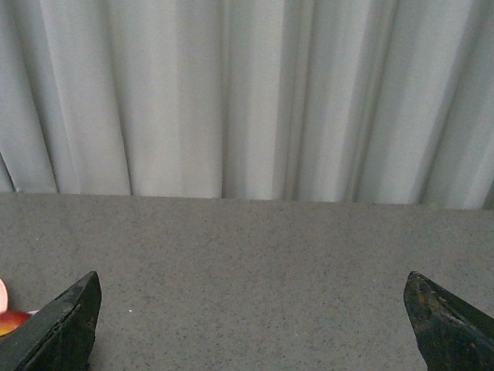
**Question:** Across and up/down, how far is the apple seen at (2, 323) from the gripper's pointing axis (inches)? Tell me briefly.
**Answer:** Go 8.6 in left and 8.6 in down.

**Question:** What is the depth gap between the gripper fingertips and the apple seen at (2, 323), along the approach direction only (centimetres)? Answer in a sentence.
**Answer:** Only counting the approach direction, the apple seen at (2, 323) is forward of the fingertip plane by 17.5 cm.

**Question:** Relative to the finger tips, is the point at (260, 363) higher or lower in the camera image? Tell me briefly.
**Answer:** In the camera image, the point at (260, 363) appears lower than the finger tips.

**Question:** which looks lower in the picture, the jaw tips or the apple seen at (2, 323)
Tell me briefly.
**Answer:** The apple seen at (2, 323) is lower in the picture.

